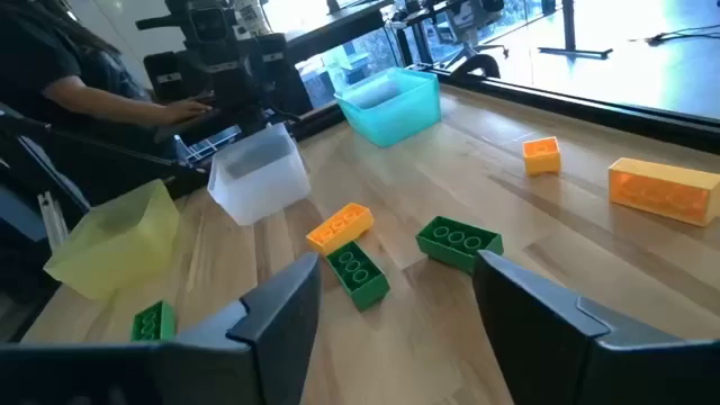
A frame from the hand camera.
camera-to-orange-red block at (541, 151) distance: 35.6 cm
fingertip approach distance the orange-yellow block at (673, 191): 14.6 cm
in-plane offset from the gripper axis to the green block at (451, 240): 6.0 cm to the right, 7.8 cm down
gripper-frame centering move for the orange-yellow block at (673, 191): 20.5 cm to the right, 2.5 cm down
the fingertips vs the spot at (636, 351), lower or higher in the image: higher
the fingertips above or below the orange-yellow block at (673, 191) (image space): below
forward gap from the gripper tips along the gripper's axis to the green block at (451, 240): 17.6 cm
